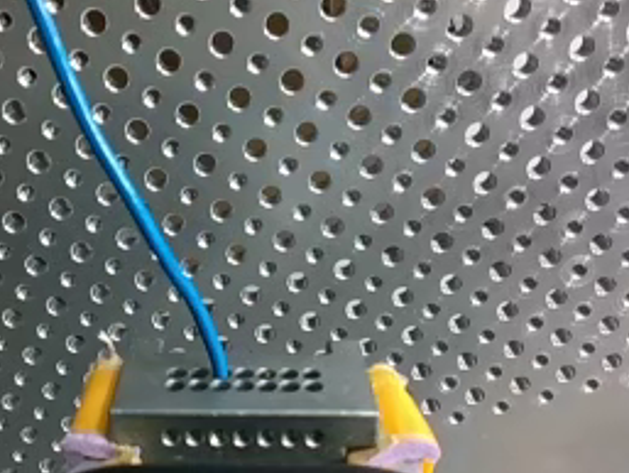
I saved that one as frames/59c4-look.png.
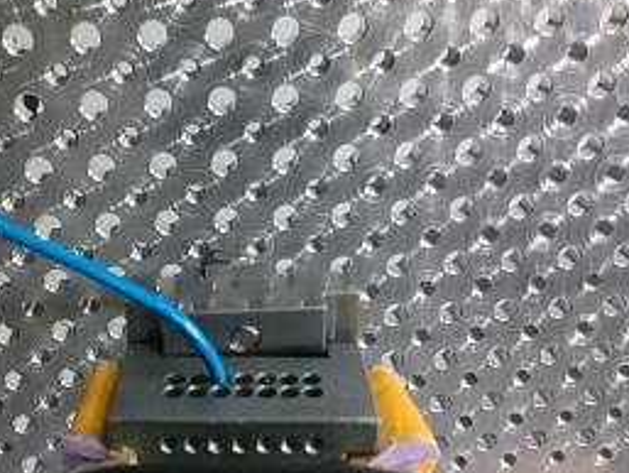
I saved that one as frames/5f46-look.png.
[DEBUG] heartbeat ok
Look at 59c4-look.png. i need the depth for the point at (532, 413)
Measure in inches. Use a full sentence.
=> Relative to the camera, the point at (532, 413) sits at a depth of 14 inches.
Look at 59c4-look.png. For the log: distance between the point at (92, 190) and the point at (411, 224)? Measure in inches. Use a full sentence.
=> The actual distance between the point at (92, 190) and the point at (411, 224) is close to 5 inches.
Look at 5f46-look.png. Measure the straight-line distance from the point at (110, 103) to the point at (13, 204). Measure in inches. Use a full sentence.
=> The vector from the point at (110, 103) to the point at (13, 204) has a length of 2 inches.
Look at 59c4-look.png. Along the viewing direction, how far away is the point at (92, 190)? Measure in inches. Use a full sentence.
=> In camera coordinates, the point at (92, 190) has a depth of 11 inches.
